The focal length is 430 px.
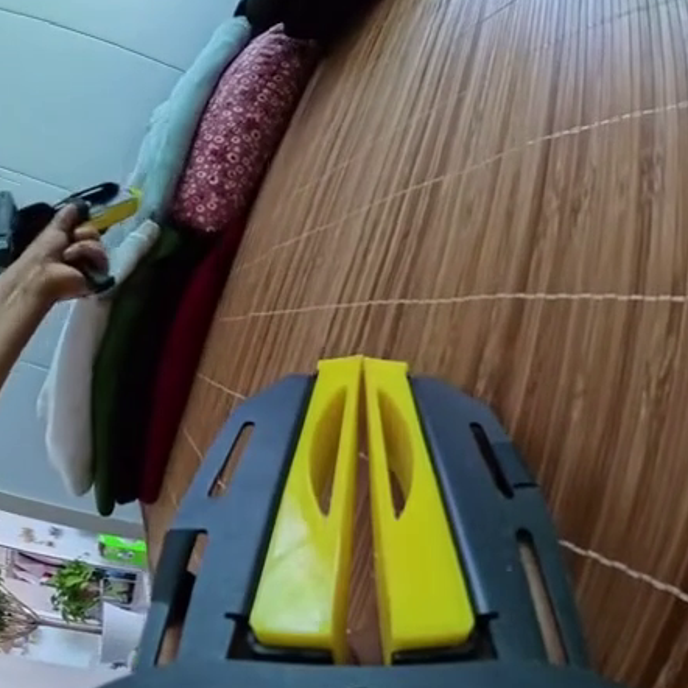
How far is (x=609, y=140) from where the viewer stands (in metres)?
0.102

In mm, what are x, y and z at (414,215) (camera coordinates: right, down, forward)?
(30, -56, 183)

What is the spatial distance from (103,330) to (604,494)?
1.743 ft

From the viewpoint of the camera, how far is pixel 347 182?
26.8cm

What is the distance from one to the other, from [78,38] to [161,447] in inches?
57.76

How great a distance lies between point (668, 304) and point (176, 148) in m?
0.577

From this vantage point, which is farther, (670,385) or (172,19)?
(172,19)

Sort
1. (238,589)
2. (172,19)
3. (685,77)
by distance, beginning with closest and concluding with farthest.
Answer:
1. (238,589)
2. (685,77)
3. (172,19)

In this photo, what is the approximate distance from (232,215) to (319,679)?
22.60 inches

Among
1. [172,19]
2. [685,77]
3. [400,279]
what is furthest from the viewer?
[172,19]

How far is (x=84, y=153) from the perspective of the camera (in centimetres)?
116.1

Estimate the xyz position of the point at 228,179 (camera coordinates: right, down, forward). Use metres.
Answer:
(-0.152, -0.215, 0.536)

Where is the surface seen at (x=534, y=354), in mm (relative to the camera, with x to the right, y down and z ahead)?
(51, 2, 108)

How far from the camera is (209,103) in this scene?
1.746 feet

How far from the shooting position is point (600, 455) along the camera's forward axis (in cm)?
8.3

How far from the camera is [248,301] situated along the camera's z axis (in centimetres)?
39.1

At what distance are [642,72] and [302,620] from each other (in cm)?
16.1

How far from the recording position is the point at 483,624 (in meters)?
0.056

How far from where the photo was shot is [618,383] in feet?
0.277

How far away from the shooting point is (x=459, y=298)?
0.462 ft

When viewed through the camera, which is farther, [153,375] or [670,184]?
[153,375]

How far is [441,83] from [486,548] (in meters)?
0.223

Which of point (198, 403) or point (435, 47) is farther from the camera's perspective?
point (198, 403)
